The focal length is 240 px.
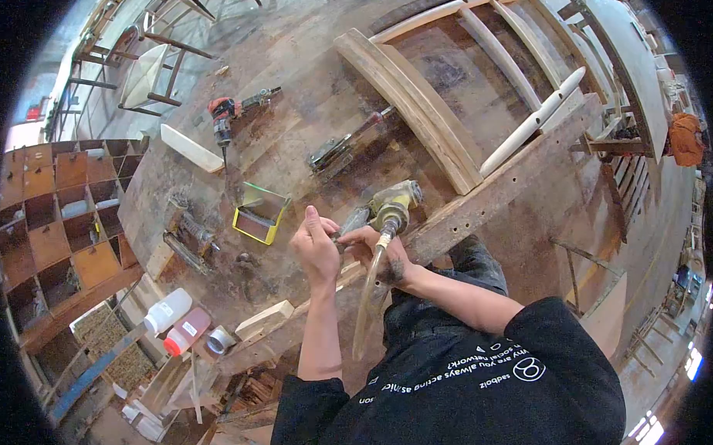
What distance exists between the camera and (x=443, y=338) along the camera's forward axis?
33.8 centimetres

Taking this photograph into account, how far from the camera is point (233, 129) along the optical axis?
1.781 feet

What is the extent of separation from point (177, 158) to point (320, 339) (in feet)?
2.264

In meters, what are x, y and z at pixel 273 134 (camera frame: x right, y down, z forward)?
(-0.210, -0.226, 0.545)

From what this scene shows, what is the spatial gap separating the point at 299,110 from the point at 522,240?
64.15 inches

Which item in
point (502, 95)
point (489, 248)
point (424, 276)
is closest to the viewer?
point (424, 276)

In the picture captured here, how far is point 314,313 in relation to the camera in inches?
14.01

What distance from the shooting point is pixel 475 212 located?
48.4 centimetres

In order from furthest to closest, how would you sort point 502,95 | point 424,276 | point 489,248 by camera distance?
point 489,248 > point 502,95 > point 424,276

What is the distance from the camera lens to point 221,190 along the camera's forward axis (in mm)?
585

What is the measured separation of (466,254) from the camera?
666mm

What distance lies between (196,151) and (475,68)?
0.818m

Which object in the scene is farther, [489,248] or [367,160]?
[489,248]

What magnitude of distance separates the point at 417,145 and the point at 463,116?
151mm

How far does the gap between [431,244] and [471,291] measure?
0.538ft

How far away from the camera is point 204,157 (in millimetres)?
544

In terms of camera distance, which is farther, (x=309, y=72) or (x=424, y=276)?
(x=309, y=72)

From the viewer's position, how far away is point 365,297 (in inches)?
10.72

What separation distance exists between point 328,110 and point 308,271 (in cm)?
38.7

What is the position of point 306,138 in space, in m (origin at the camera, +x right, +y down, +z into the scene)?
(-0.120, -0.205, 0.542)

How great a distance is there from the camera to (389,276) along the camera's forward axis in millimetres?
371

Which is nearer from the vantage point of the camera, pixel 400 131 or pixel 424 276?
pixel 424 276

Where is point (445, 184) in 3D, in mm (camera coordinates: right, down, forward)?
(222, -96, 557)
